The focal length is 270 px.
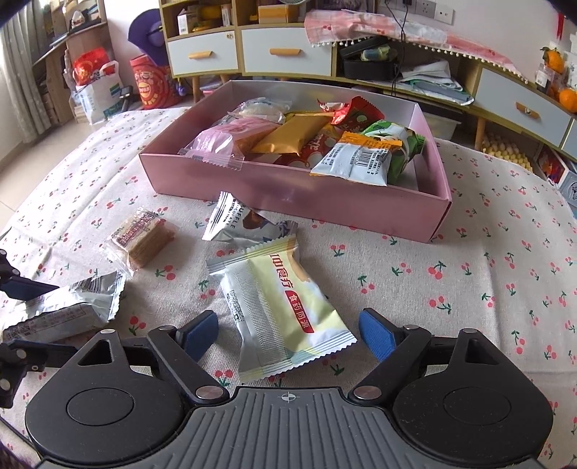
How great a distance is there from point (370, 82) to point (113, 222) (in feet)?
3.154

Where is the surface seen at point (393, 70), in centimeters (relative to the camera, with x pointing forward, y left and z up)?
(77.0, -37.6, 64.9)

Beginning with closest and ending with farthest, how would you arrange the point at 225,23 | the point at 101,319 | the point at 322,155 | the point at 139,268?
the point at 101,319
the point at 139,268
the point at 322,155
the point at 225,23

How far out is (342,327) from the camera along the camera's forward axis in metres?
0.142

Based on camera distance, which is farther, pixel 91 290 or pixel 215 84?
pixel 215 84

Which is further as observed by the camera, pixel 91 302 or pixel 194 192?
pixel 194 192

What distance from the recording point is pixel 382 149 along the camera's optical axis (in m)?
0.174

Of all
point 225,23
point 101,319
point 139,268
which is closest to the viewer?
point 101,319

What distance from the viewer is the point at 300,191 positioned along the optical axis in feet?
0.619

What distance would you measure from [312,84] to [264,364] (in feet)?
1.037

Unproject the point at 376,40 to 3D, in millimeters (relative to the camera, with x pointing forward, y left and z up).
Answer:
(687, -298, 717)

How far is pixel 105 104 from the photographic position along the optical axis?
4.018 ft

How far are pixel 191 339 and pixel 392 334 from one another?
8.0cm

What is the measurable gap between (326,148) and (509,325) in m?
0.201

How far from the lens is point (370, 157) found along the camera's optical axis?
0.165 metres

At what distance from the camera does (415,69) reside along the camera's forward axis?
29.76 inches

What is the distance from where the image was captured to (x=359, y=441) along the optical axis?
0.041 metres

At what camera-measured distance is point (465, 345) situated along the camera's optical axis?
0.070 m

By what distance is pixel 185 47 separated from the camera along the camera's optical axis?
2.889ft

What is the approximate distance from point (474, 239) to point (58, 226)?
42.0 centimetres

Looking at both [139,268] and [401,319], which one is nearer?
[401,319]

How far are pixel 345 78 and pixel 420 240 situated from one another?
0.920 meters

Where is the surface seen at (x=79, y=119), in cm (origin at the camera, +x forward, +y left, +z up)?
(137.3, 157.0, 96.7)
